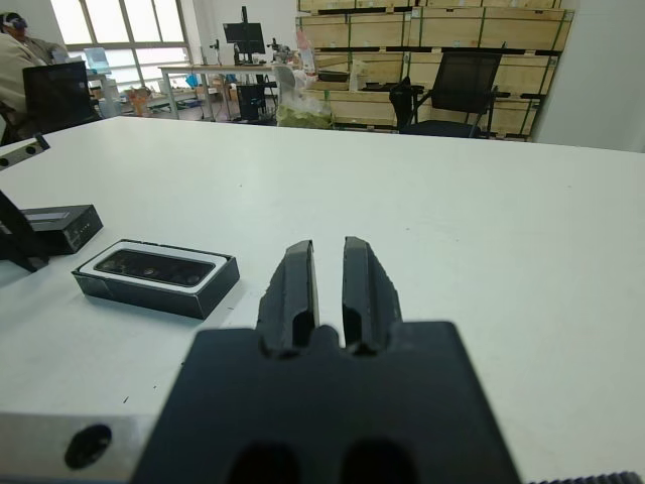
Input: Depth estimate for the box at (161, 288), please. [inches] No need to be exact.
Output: 8
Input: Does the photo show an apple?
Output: No.
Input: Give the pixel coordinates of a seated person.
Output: (17, 51)
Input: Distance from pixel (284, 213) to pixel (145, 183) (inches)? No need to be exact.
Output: 9
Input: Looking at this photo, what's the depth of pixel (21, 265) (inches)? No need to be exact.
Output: 9
